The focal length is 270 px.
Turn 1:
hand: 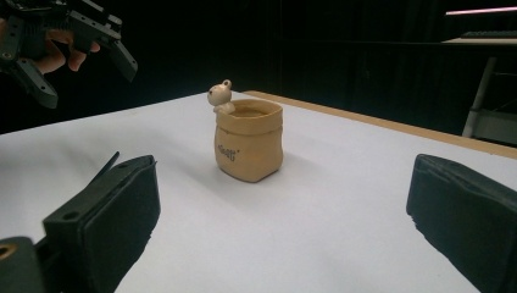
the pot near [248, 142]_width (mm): 76
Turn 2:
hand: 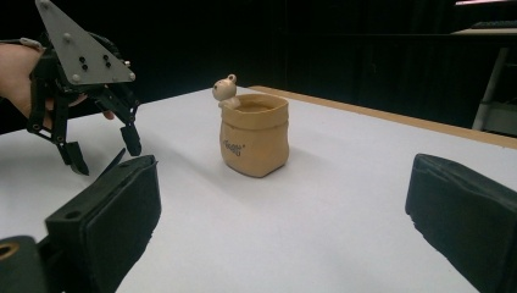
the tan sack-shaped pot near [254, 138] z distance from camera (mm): 280
